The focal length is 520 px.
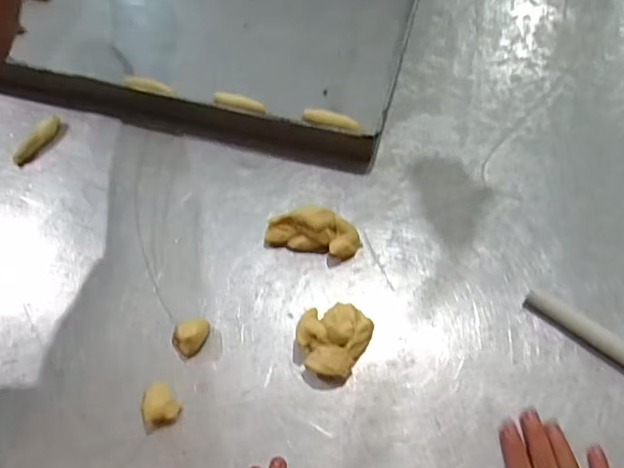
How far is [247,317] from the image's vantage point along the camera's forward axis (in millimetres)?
530

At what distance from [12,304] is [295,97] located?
0.40m

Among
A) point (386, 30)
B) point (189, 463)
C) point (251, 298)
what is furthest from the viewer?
point (386, 30)

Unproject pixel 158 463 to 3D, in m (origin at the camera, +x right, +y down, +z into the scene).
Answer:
(-0.138, 0.205, 0.469)

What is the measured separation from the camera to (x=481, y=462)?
466mm

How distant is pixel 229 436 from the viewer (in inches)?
18.76

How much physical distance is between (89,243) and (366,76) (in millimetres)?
386

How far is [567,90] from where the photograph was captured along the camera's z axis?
2.172 feet

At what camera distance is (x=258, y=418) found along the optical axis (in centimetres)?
48.3

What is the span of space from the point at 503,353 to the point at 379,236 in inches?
6.77

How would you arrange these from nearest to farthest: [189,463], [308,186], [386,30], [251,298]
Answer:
[189,463]
[251,298]
[308,186]
[386,30]

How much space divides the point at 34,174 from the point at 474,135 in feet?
1.72

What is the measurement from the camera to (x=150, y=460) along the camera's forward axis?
47.0 cm

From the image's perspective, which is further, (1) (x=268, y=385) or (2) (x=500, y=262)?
(2) (x=500, y=262)

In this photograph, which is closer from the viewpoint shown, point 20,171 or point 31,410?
point 31,410

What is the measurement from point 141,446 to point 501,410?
330 millimetres

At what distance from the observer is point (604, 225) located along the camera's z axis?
573mm

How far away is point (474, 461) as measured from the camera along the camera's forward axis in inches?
18.35

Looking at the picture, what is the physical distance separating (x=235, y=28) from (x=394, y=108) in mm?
259

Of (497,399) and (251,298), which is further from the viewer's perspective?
(251,298)

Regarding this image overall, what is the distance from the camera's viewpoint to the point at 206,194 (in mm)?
596

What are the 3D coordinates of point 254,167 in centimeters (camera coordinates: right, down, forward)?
(-6.8, -7.9, 62.0)

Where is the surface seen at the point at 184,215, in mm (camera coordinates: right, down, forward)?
(-142, -21, 584)
